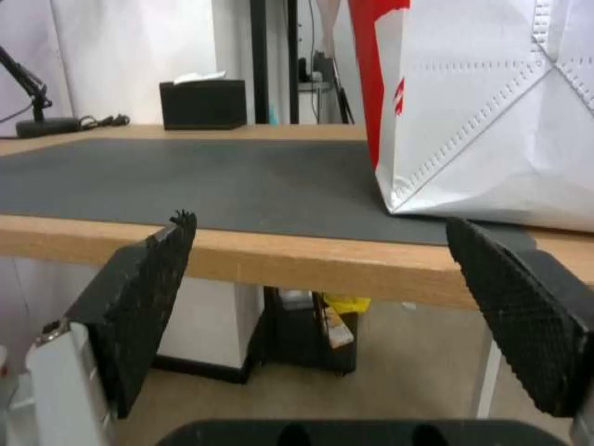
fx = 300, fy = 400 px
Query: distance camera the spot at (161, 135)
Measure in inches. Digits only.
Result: 29.2
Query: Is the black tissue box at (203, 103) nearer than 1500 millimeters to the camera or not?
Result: Yes.
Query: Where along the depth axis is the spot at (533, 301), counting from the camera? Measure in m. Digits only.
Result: 0.079
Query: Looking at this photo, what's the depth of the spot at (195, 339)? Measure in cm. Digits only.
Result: 118.5
